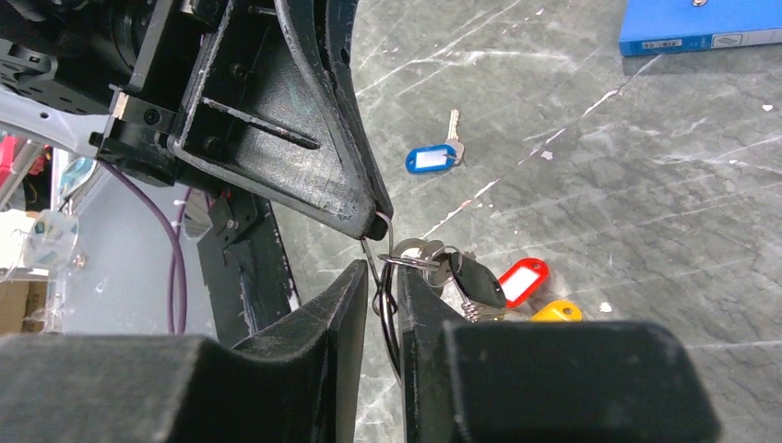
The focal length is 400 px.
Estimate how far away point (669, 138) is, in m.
0.248
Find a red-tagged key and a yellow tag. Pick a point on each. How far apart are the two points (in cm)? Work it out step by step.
Red-tagged key: at (525, 276), depth ≈ 25.8 cm
Yellow tag: at (561, 306), depth ≈ 24.9 cm
Difference across the image ≈ 2.7 cm
Depth difference = 25.8 - 24.9 = 0.9 cm
Distance = √(difference across the image² + depth difference²) = √(2.7² + 0.9²) = 2.8 cm
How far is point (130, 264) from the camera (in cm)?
59.8
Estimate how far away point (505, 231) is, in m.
0.291
